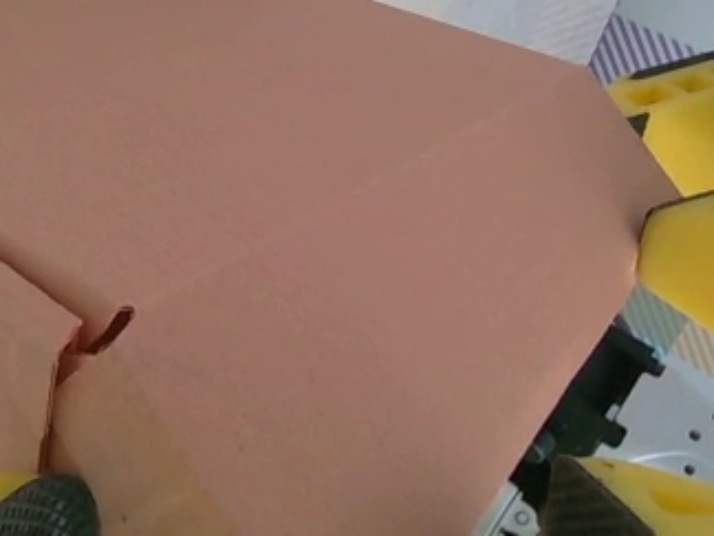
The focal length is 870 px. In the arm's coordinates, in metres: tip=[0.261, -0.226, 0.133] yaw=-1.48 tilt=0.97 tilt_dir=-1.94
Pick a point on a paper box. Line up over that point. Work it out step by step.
Paper box: pixel (232, 239)
Going straight down, the gripper lands at: (299, 502)
Error right in the image ≈ 0.018 m, after correcting for the viewing angle (in raw pixels, the point is left of the landing spot)
Error up in the image ≈ 0.008 m
Image right, in the arm's axes = (cos(yaw), sin(yaw)) = (cos(-1.48), sin(-1.48)) = (0.091, -0.996)
Image up, in the arm's axes = (-sin(yaw), cos(yaw)) = (0.996, 0.091)
Move = error right * image right + error up * image up = 0.018 * (0.091, -0.996) + 0.008 * (0.996, 0.091) = (0.010, -0.017) m
New position = tip + move = (0.261, -0.226) + (0.010, -0.017) = (0.271, -0.243) m
Length of the move = sqrt(0.010^2 + (-0.017)^2) = 0.01972 m
Lined up to begin with (within 0.02 m)? 0.01972 < 0.02, so yes
